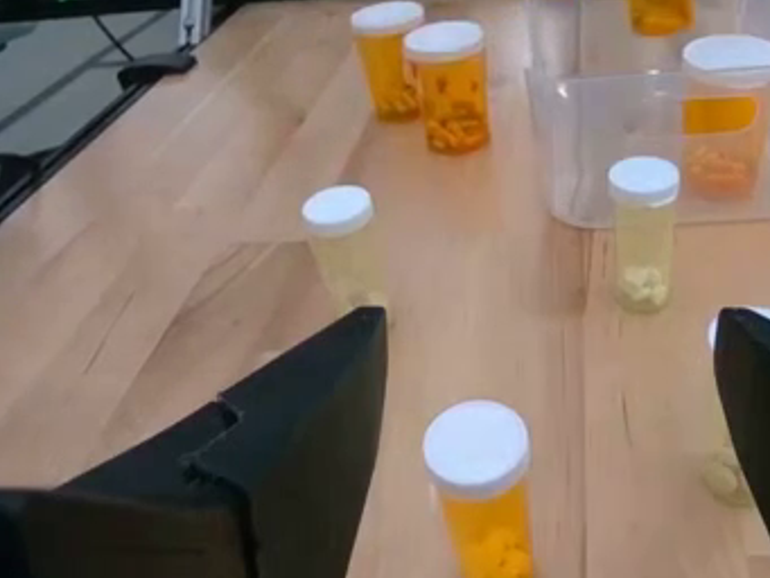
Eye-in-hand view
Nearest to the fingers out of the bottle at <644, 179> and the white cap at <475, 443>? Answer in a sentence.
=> Pretty sure it's the white cap.
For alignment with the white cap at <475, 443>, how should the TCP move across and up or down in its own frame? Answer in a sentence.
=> You'd move 15 mm to the left and 56 mm down.
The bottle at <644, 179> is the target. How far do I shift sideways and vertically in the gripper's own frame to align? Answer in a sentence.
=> To line the gripper up with the bottle at <644, 179> in its own frame, it should move 46 mm to the right and 30 mm down.
